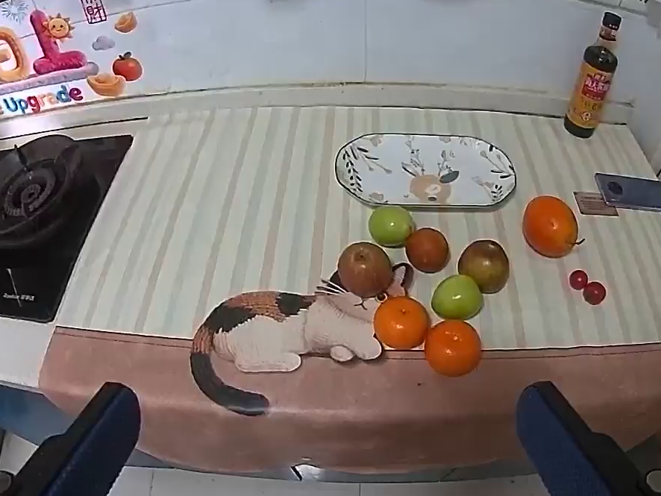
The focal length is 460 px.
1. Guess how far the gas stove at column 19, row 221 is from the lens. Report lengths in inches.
~25.5 inches
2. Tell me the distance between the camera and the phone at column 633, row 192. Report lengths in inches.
~25.9 inches
